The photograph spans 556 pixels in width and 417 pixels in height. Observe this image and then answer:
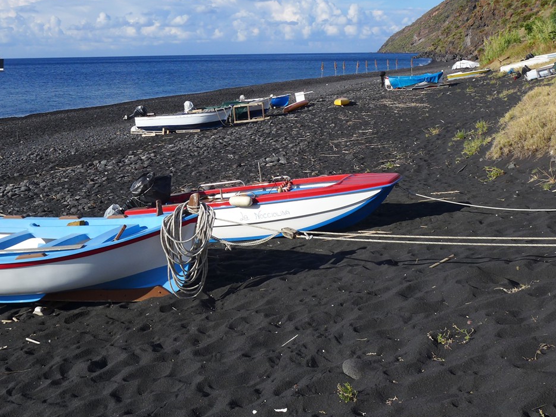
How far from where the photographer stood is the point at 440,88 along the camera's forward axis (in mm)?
27896

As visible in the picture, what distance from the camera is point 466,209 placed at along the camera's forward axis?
9.15 m

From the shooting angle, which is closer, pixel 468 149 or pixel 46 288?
pixel 46 288

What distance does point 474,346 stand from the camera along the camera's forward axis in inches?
198

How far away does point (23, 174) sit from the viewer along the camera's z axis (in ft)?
53.5

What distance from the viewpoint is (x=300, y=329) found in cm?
602

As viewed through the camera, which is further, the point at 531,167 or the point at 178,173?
the point at 178,173

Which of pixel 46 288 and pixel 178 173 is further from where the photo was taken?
pixel 178 173

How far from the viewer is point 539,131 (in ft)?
37.2

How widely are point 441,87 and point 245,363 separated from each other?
25.4 m

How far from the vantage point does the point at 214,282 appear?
25.5 ft

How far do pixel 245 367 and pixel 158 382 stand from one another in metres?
0.81

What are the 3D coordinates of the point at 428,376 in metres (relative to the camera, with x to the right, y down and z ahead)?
(1.19, 1.33, 4.70)

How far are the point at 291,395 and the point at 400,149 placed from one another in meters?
10.8

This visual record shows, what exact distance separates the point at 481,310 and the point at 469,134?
33.2 ft

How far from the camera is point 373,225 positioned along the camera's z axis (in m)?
9.24

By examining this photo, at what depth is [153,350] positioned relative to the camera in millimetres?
6065

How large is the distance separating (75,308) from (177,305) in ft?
4.43

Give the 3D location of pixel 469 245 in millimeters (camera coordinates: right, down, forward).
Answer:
(2442, 461, 7447)

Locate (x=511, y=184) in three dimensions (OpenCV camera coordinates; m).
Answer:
(4.03, -0.43, 10.03)

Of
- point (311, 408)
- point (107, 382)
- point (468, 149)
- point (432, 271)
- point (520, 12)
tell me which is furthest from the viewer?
point (520, 12)

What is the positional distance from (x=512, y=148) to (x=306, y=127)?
10135 millimetres

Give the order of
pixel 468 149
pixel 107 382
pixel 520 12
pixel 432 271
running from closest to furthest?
pixel 107 382, pixel 432 271, pixel 468 149, pixel 520 12
